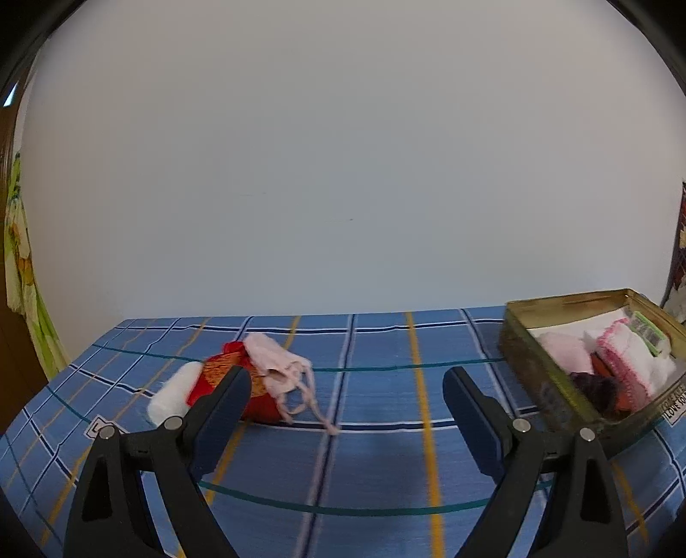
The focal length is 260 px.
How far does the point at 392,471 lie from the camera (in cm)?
14.2

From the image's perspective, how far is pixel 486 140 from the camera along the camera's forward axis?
0.235 metres

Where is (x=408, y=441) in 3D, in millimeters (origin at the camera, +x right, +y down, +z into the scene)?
(45, 107, 163)

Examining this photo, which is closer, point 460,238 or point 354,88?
point 354,88

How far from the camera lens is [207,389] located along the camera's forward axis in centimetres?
18.8

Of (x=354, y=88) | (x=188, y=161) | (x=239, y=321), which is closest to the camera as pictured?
(x=354, y=88)

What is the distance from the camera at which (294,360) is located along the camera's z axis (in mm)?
253

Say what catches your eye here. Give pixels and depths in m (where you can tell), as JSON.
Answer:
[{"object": "green curtain", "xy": [21, 274]}, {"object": "blue plaid cloth", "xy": [377, 433], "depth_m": 0.174}, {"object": "white roll", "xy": [171, 397], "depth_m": 0.164}, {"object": "gold tin", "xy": [552, 395], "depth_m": 0.146}]

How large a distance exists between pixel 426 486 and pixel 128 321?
537 millimetres

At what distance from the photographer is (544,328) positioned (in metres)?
0.243

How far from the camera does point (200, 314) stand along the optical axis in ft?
1.224

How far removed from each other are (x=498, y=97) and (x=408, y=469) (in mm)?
374

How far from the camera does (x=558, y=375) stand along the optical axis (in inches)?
5.79

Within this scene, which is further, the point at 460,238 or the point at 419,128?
the point at 460,238

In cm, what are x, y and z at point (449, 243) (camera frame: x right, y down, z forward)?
(12.4, -5.7, 29.3)

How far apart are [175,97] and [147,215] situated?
0.180m

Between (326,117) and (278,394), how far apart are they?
285 mm

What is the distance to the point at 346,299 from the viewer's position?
33.8 cm
